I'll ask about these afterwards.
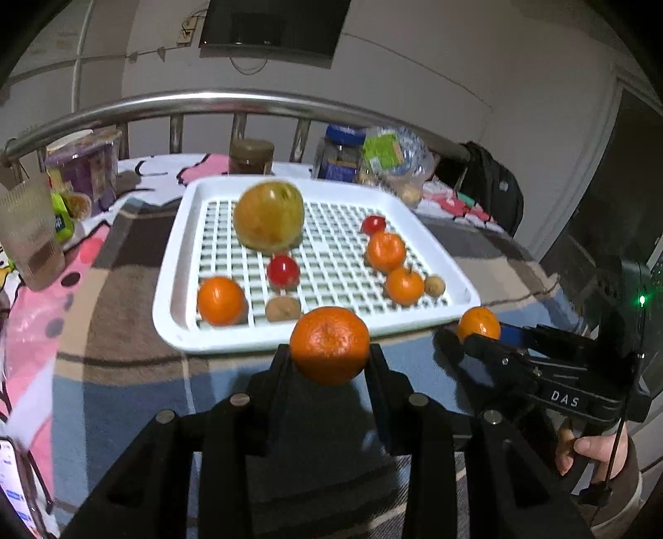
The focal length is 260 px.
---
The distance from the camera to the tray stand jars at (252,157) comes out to 0.335 m.
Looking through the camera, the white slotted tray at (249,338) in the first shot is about 0.154 m away.
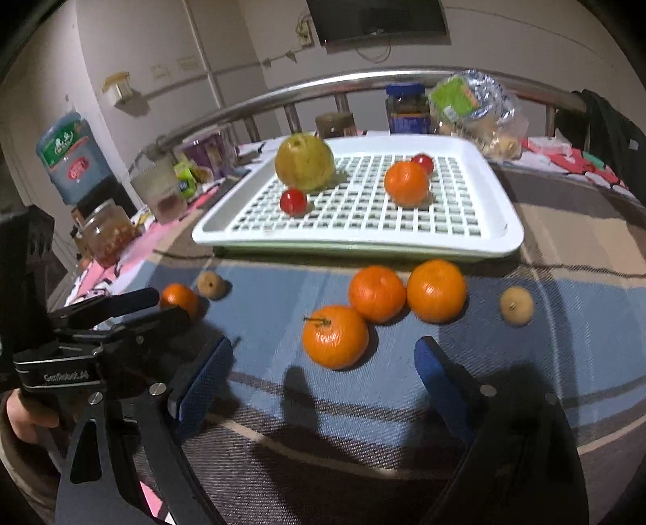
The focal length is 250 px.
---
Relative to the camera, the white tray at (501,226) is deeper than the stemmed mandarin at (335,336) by 0.027 m.
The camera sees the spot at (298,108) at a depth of 1.436 m.
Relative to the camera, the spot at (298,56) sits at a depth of 1.172 m.
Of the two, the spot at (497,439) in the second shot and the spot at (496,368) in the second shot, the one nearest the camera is the spot at (497,439) in the second shot.
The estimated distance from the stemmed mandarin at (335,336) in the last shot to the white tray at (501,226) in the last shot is 0.155 m.
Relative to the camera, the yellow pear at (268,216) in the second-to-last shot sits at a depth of 0.213 m.
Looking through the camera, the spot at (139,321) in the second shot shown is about 0.122 m away.
